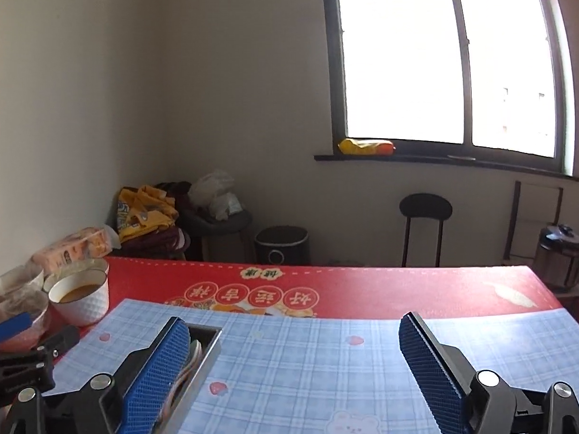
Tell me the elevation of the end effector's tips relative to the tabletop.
about 23 centimeters
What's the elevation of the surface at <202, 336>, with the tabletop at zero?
about 3 centimeters
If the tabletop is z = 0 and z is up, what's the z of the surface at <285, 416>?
about 0 centimeters
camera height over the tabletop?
about 32 centimeters
